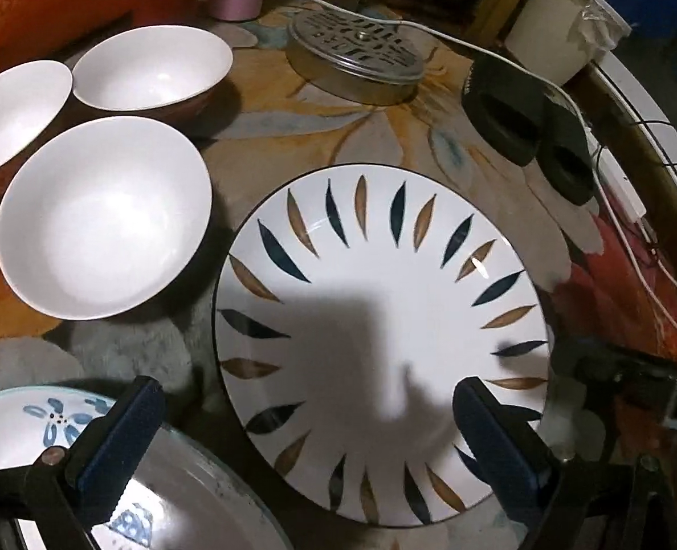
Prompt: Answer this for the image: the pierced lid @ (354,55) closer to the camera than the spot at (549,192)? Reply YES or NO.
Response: YES.

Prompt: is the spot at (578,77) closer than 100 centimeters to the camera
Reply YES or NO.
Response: YES.

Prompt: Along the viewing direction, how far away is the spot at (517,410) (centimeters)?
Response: 18.0 centimeters.

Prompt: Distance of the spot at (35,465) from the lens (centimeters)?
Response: 5.0 centimeters.

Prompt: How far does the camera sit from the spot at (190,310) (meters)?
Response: 0.166 meters.

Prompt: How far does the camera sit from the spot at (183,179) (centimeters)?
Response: 14.9 centimeters.

